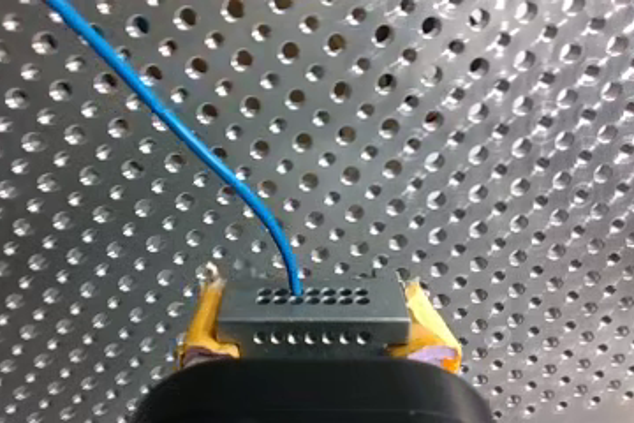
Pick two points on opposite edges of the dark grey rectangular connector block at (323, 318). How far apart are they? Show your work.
Actual span ≈ 4.1 cm
Edge pixels: (219, 318), (409, 318)
Apparent span = 409 - 219 = 190 px
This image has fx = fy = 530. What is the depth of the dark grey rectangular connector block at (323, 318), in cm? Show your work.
Distance from the camera = focal length · actual span / apparent span = 530 · 4.1 / 190 = 11.4 cm
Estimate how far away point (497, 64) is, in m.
0.233
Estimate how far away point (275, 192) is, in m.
0.258
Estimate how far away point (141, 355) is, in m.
0.297
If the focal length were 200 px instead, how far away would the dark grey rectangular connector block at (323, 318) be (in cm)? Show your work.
Distance from the camera = focal length · actual span / apparent span = 200 · 4.1 / 190 = 4.3 cm
